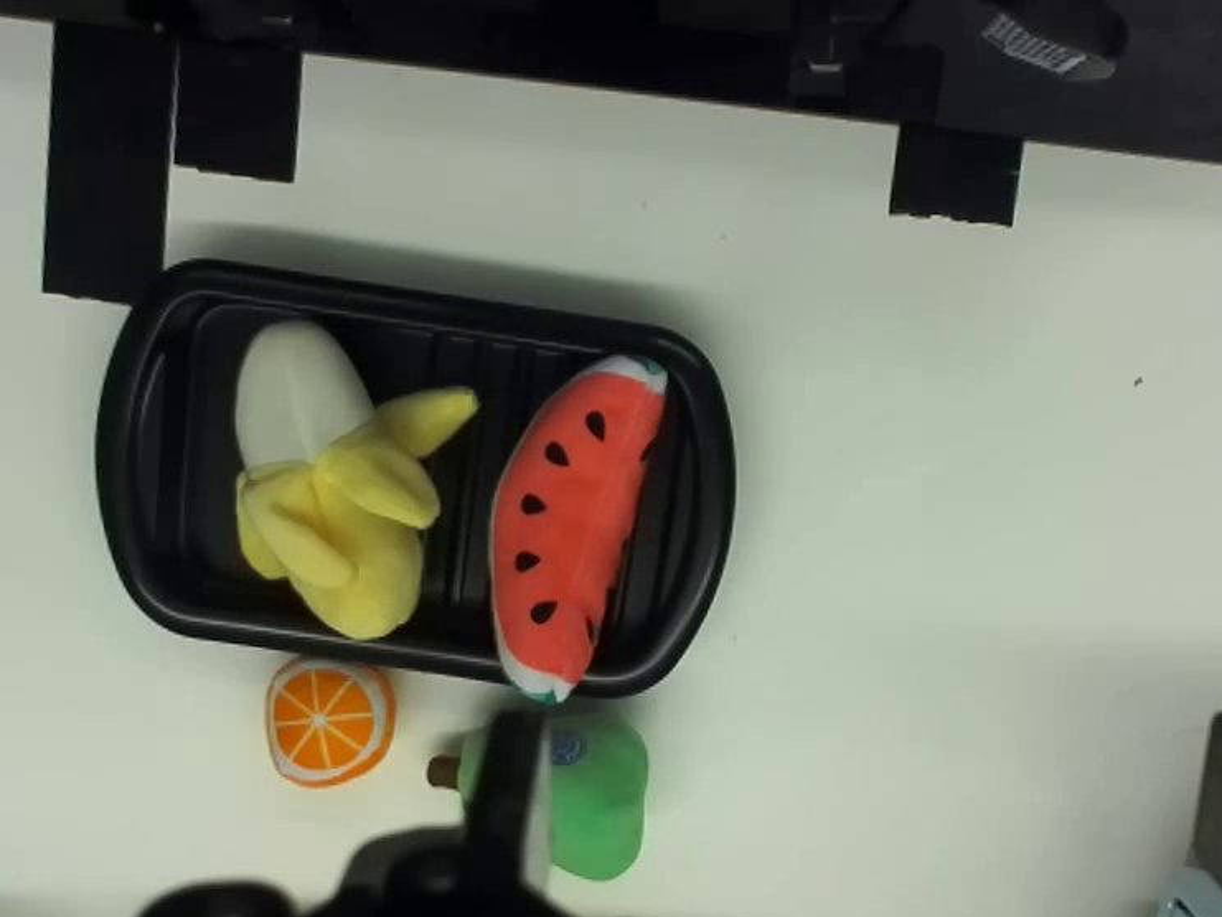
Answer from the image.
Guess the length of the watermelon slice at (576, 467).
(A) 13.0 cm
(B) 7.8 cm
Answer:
(A) 13.0 cm
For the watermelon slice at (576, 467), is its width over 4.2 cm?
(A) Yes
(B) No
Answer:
(A) Yes
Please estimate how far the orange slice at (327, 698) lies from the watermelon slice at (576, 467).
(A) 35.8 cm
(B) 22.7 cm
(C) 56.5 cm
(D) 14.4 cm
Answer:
(D) 14.4 cm
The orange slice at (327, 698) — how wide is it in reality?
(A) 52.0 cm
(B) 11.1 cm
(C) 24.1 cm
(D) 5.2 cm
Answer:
(D) 5.2 cm
